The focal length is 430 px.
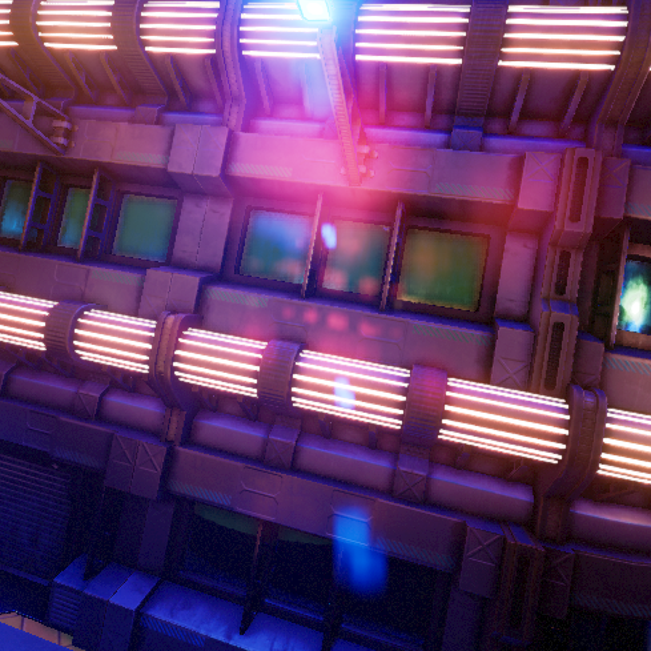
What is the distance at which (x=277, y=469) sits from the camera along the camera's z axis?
6.07 m

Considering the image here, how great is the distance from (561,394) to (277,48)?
5.83 metres

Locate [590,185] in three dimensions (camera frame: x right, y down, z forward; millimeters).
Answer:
(3146, -1665, 4897)

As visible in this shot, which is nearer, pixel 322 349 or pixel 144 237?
pixel 322 349

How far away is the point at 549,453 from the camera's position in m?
4.77

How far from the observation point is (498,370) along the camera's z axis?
523 cm

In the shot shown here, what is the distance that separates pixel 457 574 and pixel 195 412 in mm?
4179

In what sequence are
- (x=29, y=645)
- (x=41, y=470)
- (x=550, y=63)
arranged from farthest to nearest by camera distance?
(x=41, y=470) > (x=29, y=645) > (x=550, y=63)

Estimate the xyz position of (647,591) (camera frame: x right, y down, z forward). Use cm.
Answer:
(378, 311, 508)

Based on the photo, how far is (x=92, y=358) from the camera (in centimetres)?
625

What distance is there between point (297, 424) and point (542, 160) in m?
4.82

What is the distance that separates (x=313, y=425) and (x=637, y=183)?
5.29 m

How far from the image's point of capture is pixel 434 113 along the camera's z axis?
6.08 meters

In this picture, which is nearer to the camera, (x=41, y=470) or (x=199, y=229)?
(x=199, y=229)

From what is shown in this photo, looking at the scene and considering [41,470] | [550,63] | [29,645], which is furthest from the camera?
[41,470]

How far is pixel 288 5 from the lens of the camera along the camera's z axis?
18.3ft

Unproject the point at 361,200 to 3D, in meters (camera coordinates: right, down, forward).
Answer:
(0.53, -1.83, 6.11)

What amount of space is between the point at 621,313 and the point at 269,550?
19.9 feet

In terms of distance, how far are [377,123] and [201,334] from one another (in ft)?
13.3

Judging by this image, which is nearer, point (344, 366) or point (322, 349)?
point (344, 366)

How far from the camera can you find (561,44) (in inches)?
191

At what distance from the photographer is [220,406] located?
262 inches

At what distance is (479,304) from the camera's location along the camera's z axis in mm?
6006
